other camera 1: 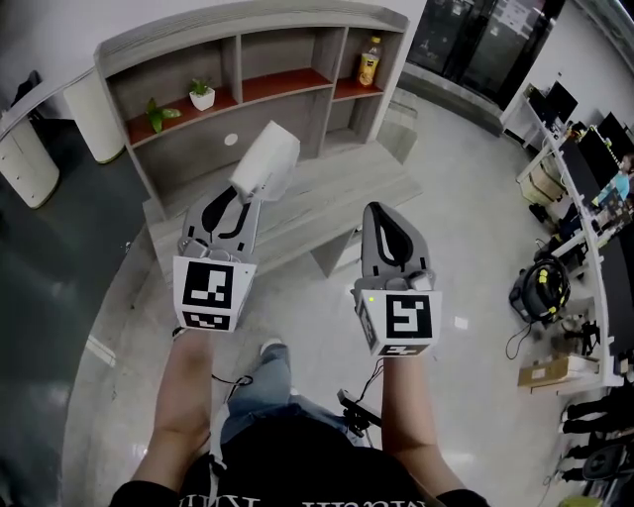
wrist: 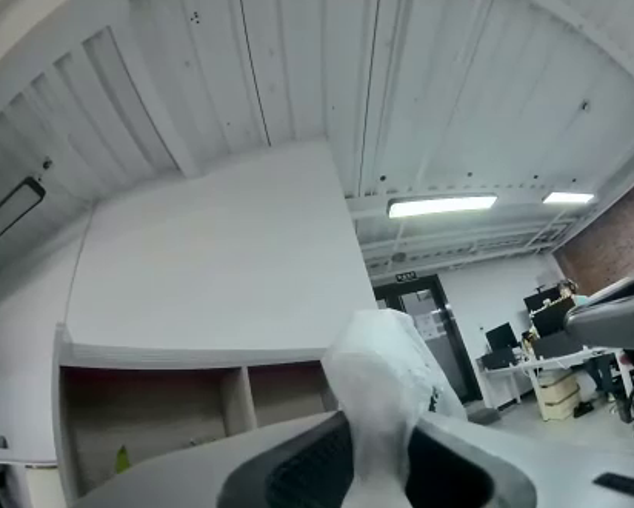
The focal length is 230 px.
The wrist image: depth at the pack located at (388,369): 0.08 m
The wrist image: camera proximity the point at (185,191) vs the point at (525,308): The point at (185,191)
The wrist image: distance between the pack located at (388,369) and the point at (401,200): 1.99 m
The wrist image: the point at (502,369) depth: 2.20 m
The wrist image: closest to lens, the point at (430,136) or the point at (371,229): The point at (430,136)
